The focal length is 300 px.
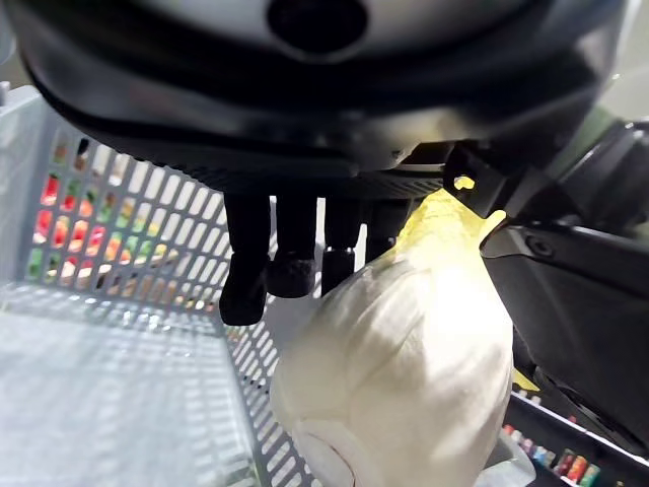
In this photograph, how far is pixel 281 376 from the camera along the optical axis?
0.321 feet

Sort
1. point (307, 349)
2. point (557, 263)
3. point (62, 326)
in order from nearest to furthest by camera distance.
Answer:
1. point (557, 263)
2. point (307, 349)
3. point (62, 326)

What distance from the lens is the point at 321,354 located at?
93mm

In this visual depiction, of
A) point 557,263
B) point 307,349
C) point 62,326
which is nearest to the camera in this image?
point 557,263

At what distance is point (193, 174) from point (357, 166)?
0.044 m

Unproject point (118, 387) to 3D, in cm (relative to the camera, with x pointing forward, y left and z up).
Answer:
(24.6, 18.0, -10.4)

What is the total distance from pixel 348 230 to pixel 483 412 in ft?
0.278

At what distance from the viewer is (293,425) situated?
3.63 inches

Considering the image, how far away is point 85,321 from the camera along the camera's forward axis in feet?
0.876

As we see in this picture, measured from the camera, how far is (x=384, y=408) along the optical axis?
0.084 meters

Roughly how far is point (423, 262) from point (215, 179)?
7.4 centimetres

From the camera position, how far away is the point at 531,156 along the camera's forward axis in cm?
5.9

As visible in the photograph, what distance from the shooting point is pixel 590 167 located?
56mm

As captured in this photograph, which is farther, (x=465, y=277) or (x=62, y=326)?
(x=62, y=326)

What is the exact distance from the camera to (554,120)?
0.050 metres

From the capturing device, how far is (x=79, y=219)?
249 mm

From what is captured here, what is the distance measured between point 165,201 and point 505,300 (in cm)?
28.1

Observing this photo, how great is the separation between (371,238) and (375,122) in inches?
3.58

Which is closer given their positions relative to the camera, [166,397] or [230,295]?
[230,295]

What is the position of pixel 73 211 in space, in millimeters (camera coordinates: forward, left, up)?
(245, 216, 39)

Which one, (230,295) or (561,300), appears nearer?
(561,300)

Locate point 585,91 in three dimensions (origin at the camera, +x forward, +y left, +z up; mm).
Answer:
(45, -37, 25)

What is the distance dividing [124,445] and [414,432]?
0.775 ft
